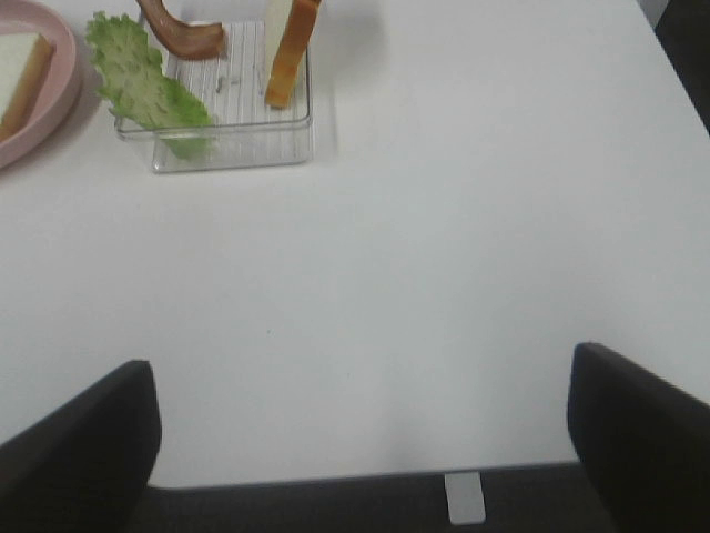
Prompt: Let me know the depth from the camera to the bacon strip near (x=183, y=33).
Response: 46.5 centimeters

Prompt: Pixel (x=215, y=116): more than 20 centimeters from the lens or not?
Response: yes

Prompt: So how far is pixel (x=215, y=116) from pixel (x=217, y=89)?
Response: 3.0 centimeters

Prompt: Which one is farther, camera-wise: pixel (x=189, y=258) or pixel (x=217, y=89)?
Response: pixel (x=217, y=89)

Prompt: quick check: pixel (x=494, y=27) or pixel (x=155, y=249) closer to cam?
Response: pixel (x=155, y=249)

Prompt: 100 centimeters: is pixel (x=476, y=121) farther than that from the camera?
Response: no

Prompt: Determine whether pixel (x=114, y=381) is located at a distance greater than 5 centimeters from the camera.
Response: yes

